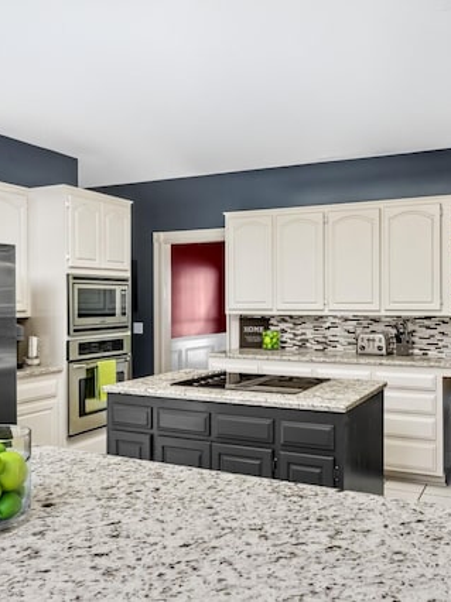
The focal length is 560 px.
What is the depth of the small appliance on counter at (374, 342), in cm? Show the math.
Edges: (356, 343), (388, 343)
Real size ≈ 27.7 cm
Size in the image = 388 - 356 = 32 px
Distance = focal length * real size / size in the image = 560 * 27.7 / 32 = 484.8 cm
